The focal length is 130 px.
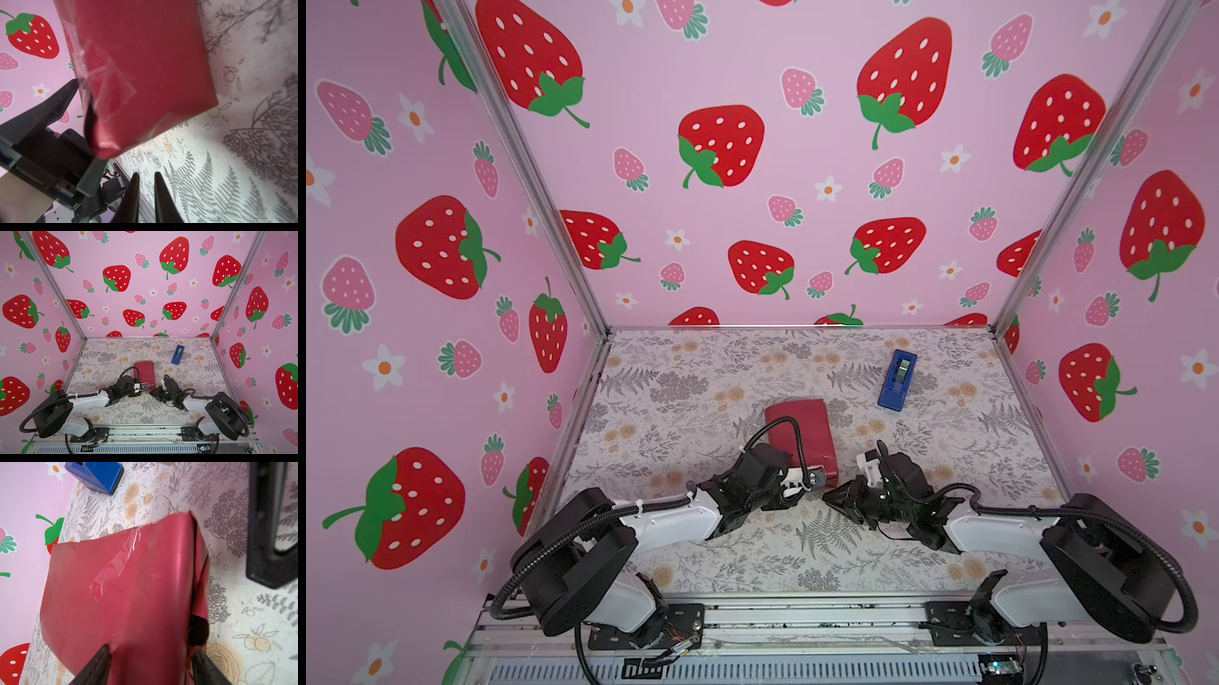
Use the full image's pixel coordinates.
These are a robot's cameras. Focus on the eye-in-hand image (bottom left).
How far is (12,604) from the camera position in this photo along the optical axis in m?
0.404

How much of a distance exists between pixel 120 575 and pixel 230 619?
111 mm

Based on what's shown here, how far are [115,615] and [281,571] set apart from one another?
107mm

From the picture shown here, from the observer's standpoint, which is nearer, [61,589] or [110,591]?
[110,591]

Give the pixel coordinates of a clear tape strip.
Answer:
[117, 566]

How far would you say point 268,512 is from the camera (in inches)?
2.19

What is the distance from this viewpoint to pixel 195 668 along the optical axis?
7.9cm

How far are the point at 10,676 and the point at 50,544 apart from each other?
1.416ft

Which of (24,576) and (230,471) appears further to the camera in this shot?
(24,576)

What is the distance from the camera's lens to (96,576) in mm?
127

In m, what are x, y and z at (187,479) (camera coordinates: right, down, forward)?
(0.055, -0.125, 0.183)

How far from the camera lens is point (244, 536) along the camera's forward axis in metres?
0.126

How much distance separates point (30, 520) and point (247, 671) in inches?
24.36

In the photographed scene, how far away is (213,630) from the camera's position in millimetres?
123

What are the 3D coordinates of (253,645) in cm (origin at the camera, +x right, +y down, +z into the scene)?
(9.0, 5.9, 10.4)

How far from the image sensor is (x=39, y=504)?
43.9 centimetres

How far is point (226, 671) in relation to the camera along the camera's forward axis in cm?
11.0

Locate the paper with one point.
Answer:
[132, 587]

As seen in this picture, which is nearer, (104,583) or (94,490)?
(104,583)
